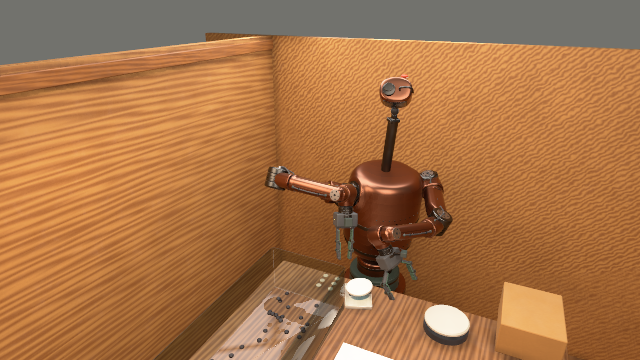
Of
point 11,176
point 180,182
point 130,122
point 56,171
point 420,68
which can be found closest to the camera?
point 11,176

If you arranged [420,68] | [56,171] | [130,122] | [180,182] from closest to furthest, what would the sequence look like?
1. [56,171]
2. [130,122]
3. [180,182]
4. [420,68]

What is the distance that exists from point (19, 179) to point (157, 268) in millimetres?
822

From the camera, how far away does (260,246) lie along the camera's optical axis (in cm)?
294.3

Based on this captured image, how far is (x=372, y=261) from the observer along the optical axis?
234.0cm

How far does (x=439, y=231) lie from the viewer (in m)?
1.799

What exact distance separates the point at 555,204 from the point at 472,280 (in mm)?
709

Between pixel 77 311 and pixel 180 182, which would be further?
pixel 180 182

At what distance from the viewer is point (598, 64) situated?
1.933 m

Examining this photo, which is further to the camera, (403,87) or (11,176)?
(403,87)

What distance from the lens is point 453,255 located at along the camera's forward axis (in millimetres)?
2611

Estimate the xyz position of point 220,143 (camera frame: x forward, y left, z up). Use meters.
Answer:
(2.319, 0.566, 0.208)

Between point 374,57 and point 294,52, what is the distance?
52.8 cm

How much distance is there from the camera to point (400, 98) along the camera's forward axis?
1837 mm

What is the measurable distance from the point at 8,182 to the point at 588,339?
9.833ft

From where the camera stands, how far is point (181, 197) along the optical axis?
2.104 m

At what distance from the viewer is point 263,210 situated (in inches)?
113.92

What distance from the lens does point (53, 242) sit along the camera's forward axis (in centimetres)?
151.7

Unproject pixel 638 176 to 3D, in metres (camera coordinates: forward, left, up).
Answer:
(2.026, -1.584, 0.017)

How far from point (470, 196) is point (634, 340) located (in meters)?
1.215

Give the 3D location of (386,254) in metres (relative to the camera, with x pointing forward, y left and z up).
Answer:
(1.676, -0.274, -0.306)

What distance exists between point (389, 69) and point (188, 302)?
175.8cm
